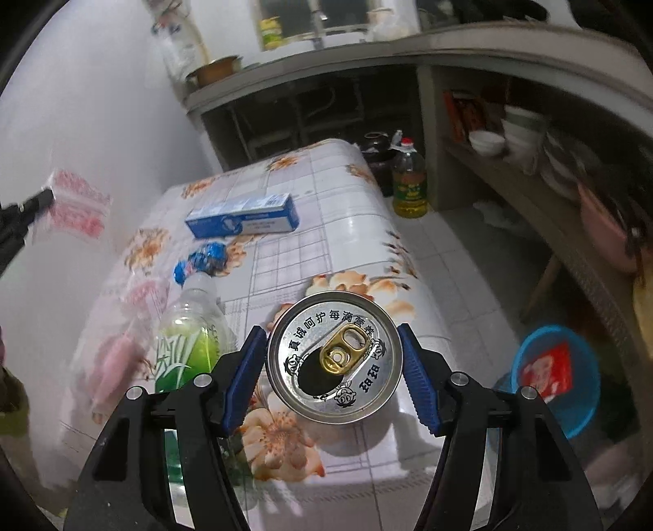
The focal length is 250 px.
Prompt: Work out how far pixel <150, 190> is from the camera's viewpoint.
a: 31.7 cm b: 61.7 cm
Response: b

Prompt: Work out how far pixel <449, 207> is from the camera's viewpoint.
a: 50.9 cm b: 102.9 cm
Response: b

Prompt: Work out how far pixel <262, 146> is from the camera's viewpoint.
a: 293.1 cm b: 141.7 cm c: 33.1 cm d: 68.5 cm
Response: b

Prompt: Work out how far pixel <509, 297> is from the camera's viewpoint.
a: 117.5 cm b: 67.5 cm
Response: b

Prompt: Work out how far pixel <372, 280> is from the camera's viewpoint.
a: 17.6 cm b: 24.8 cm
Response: b

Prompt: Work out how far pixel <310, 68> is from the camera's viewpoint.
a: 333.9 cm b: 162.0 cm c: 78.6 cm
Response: c

